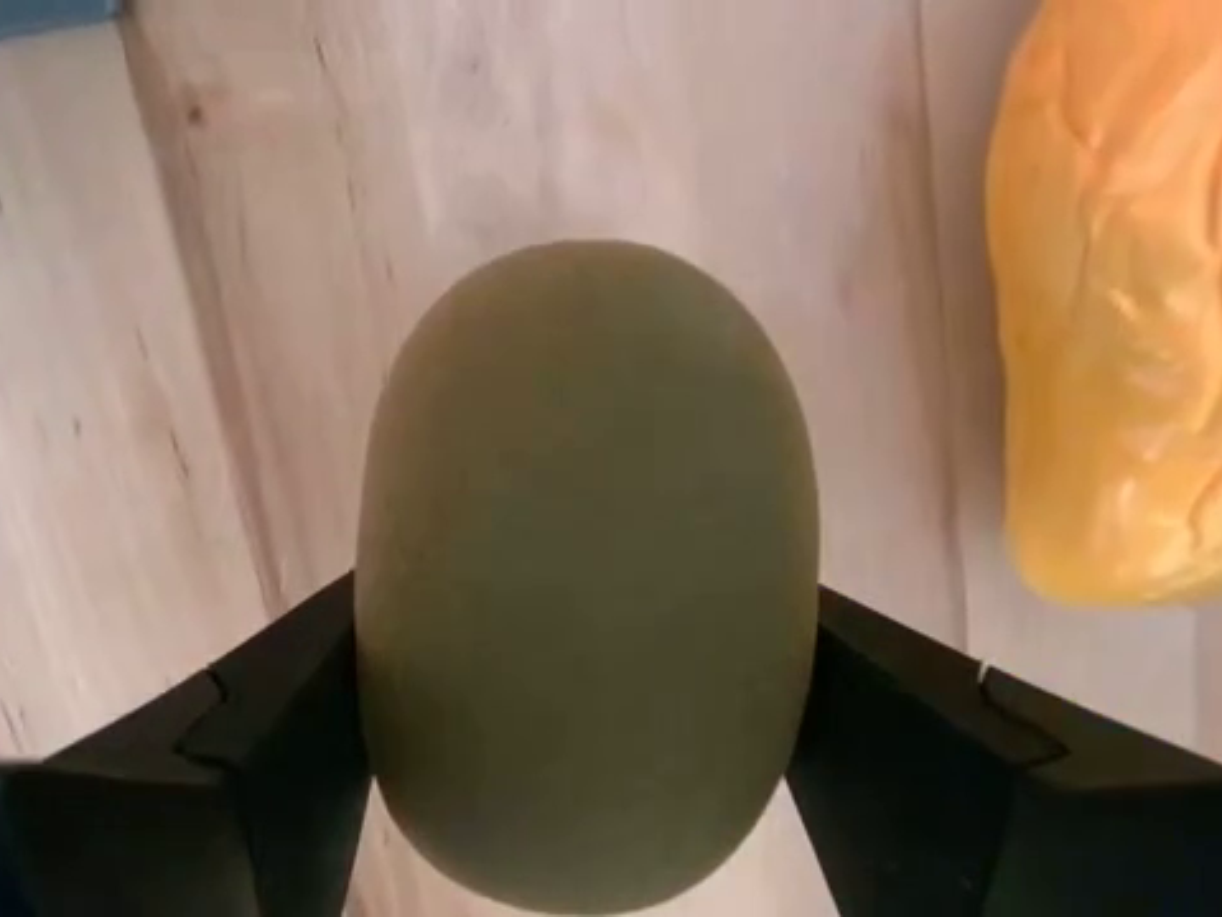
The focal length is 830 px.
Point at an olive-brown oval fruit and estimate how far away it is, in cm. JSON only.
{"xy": [589, 546], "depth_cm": 7.4}
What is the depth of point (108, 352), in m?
0.153
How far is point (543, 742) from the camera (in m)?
0.076
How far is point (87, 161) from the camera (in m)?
0.146
